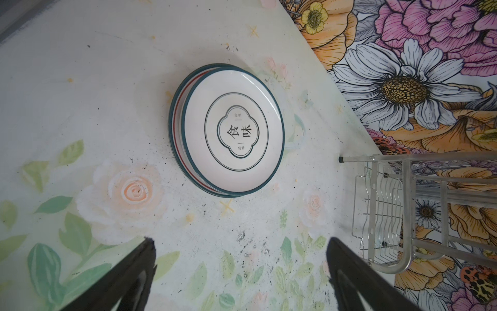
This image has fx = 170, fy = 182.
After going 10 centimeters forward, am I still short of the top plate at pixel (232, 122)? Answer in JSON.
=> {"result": true}
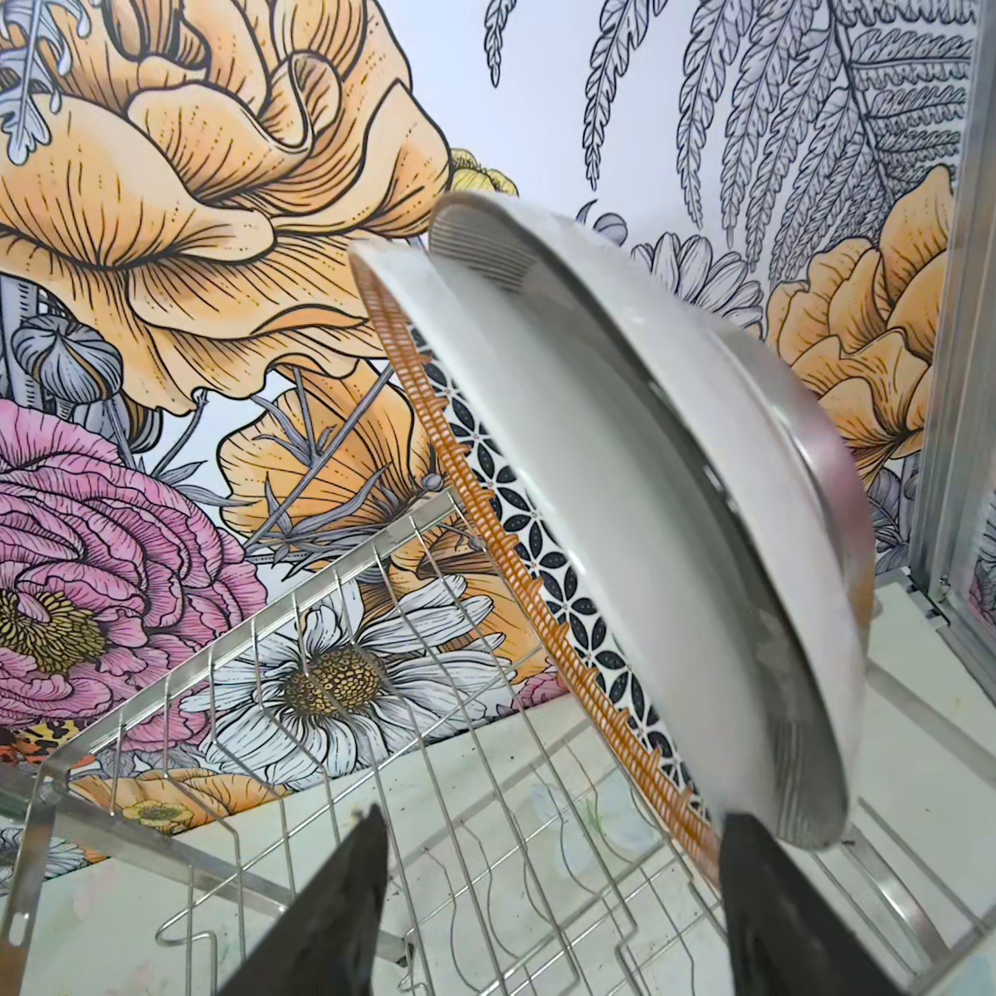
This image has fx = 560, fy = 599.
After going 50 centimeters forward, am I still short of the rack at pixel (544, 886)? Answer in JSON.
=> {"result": false}
